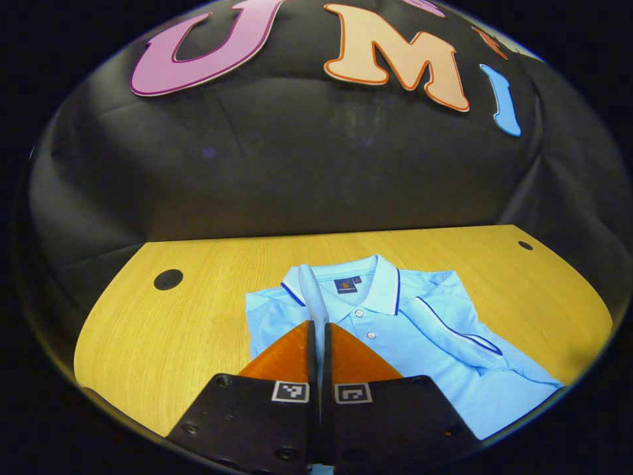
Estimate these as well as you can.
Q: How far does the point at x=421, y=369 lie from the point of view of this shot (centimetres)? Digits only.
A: 14.4
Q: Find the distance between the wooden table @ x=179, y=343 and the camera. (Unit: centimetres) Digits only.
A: 16.0
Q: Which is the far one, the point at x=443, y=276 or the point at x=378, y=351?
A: point at x=443, y=276
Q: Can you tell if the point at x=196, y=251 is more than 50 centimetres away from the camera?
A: No.
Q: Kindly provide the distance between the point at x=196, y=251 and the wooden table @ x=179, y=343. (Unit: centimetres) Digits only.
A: 21.0
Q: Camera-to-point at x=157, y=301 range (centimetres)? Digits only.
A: 21.2
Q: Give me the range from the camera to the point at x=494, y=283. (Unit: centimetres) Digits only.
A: 27.0
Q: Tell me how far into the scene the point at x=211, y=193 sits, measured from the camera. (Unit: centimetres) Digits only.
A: 31.6
